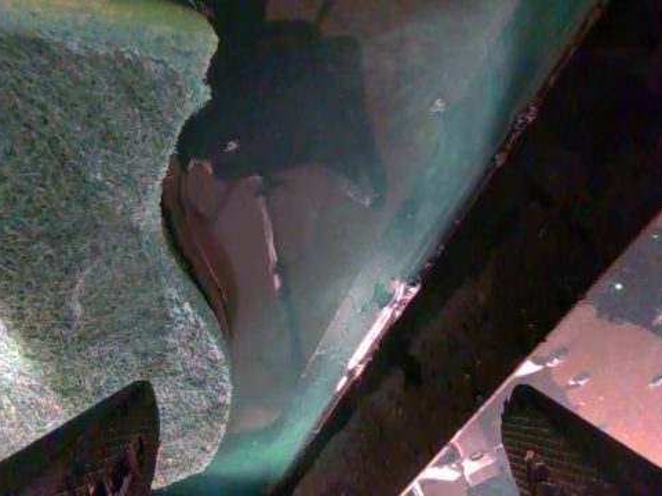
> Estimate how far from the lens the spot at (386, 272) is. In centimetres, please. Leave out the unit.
13.7
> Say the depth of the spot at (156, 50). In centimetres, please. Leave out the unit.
8.2
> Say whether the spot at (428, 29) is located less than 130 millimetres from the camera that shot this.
yes
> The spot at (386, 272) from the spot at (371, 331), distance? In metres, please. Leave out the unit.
0.024
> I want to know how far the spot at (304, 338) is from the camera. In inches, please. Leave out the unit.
5.7
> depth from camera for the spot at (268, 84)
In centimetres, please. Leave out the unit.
9.7
